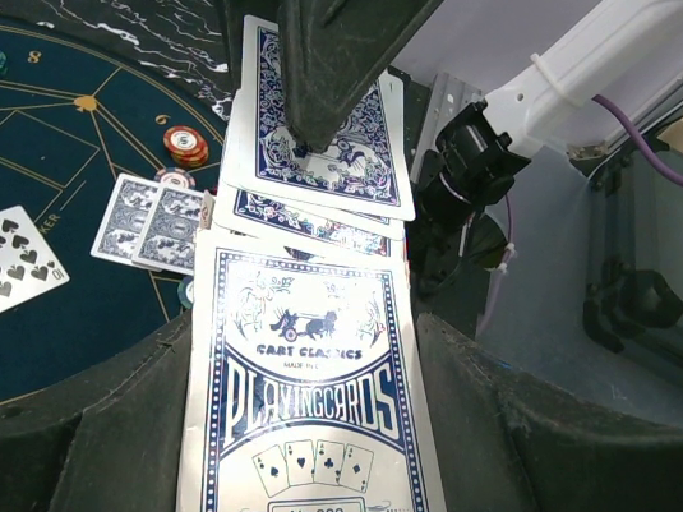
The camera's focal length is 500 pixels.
Camera distance of the blue-and-white playing card box seen at <310, 424>? No need to be exact. Tell me briefly.
Answer: Depth: 12 cm.
Camera distance of point <503, 498>? No need to be exact. Tell me briefly.
Answer: Around 8 cm.
Hey, which is nearer the camera, point <641, 68> or point <638, 382>? Tell me briefly.
Answer: Point <638, 382> is closer.
Which one's further back, point <530, 474> or point <115, 220>? Tell me briefly.
Answer: The more distant is point <115, 220>.
Which sits closer to the camera, point <97, 471> or point <562, 281>, in this frame? Tell me briefly.
Answer: That's point <97, 471>.
